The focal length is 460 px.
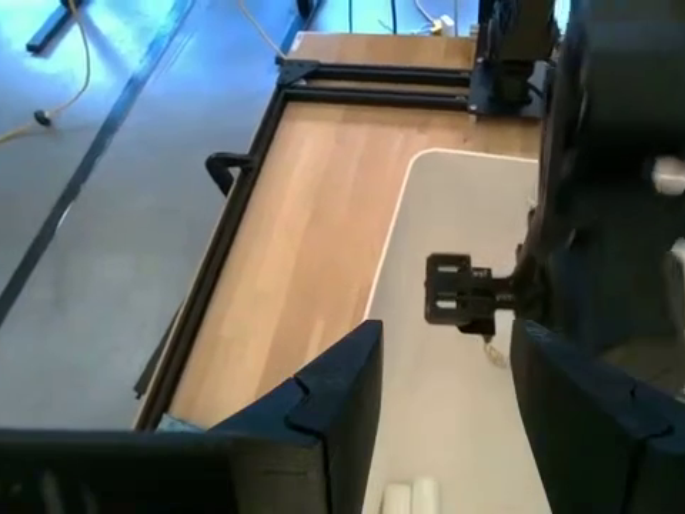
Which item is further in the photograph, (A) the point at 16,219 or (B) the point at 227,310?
(A) the point at 16,219

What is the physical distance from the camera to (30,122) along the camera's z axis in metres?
2.324

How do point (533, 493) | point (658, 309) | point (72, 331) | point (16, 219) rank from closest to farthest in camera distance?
point (658, 309) → point (533, 493) → point (72, 331) → point (16, 219)

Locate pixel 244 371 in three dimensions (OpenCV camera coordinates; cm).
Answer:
(-11.6, 13.8, 56.8)

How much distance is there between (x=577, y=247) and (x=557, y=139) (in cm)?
5.3

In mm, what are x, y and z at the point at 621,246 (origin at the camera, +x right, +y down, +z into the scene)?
(124, -5, 194)

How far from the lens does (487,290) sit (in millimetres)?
321

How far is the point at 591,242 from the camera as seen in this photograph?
20.2 centimetres

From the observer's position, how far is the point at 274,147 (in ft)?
2.445

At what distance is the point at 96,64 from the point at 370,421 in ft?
9.465

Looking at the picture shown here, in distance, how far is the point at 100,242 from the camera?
1.882m

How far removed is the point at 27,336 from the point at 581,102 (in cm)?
197.0

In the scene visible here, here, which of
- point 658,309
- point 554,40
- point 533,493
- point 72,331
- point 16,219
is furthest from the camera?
point 16,219

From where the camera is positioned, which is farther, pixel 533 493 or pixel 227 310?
pixel 227 310

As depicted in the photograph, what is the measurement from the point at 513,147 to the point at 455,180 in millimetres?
279

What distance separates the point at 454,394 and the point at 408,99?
18.25 inches

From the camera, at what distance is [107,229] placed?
1.910 metres

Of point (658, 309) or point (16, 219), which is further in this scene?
point (16, 219)

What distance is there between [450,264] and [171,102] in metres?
2.211

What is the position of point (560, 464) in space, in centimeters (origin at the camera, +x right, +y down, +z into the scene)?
(3.7, 3.6, 7.5)

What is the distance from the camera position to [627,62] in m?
0.178

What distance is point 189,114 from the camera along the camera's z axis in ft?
7.142

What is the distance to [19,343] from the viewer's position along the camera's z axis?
5.610 ft
